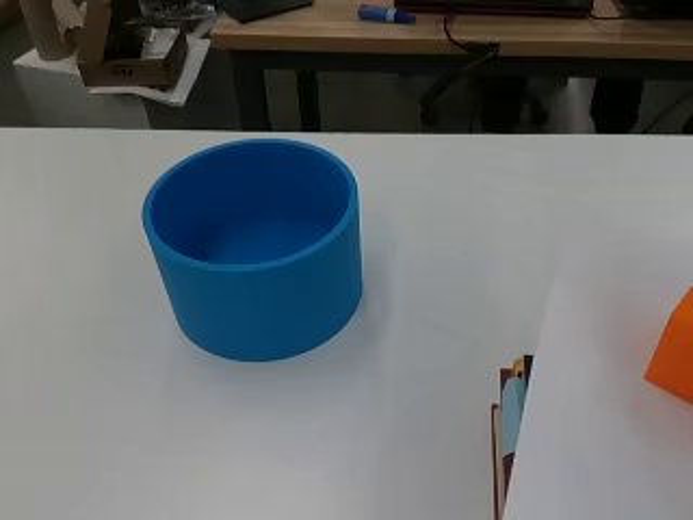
<question>Estimate how far from the lens the spot at pixel (98, 33) is.
(a) 872 mm
(b) 1440 mm</question>
<answer>b</answer>
<question>How far off is the cube at (672, 352) from the spot at pixel (200, 29)?
(a) 807 mm
(b) 1530 mm</question>
<answer>b</answer>
<question>Tell me whether the spot at pixel (516, 347) is closer to the camera than the cube at (672, 352).
(a) No
(b) Yes</question>
<answer>a</answer>
<question>Is the spot at pixel (622, 282) nearer the camera than the spot at pixel (221, 397), or is it the reverse?
(a) the spot at pixel (622, 282)
(b) the spot at pixel (221, 397)</question>
<answer>a</answer>
<question>Ranking the spot at pixel (200, 29) and the spot at pixel (260, 484) by distance from the camera, which comes out farther?
(a) the spot at pixel (260, 484)
(b) the spot at pixel (200, 29)</question>
<answer>b</answer>
